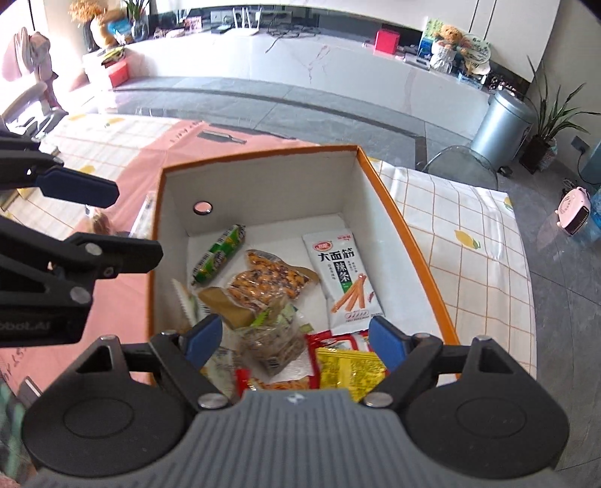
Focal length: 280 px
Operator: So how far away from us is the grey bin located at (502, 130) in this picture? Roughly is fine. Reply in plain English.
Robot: Looking through the camera, the grey bin located at (502, 130) is about 102 centimetres away.
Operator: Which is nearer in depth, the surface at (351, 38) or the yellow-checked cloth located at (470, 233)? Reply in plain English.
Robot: The surface at (351, 38) and the yellow-checked cloth located at (470, 233) differ in depth, and the closer of them is the yellow-checked cloth located at (470, 233).
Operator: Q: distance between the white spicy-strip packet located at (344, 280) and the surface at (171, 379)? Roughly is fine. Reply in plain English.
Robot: The real-world distance between the white spicy-strip packet located at (344, 280) and the surface at (171, 379) is approximately 27 centimetres.
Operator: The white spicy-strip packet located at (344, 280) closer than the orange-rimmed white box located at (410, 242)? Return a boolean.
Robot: False
